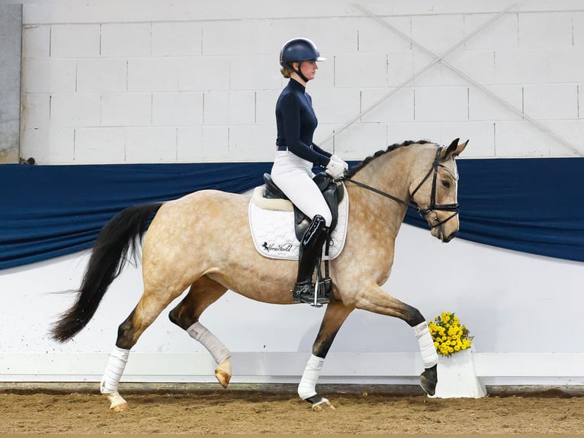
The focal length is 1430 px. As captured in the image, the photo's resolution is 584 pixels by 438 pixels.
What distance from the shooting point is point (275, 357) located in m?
11.9

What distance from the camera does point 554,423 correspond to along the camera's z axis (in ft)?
28.2

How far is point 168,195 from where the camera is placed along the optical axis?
42.2ft

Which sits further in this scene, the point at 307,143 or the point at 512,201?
the point at 512,201

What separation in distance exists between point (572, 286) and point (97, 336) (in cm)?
419

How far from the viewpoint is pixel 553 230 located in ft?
40.3

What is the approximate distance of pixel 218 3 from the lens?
44.1ft

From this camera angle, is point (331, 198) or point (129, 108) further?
point (129, 108)

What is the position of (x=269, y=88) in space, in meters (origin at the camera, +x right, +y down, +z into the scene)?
(-0.21, -1.21, 13.31)

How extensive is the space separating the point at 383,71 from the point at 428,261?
1862mm

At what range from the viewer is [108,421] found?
29.8 ft

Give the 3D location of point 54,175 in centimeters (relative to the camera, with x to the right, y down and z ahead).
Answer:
(-217, -40, 1309)

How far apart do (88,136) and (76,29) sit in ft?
3.40

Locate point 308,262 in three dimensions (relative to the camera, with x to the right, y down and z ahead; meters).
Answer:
(0.11, 0.29, 9.46)

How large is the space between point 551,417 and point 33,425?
10.7 ft

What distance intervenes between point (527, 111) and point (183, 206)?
4.13 m

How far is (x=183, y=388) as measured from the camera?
12.4 metres

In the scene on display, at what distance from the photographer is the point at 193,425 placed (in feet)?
28.6

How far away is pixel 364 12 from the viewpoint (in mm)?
13187

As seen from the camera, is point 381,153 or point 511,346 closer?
point 381,153

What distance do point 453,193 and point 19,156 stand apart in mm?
5199
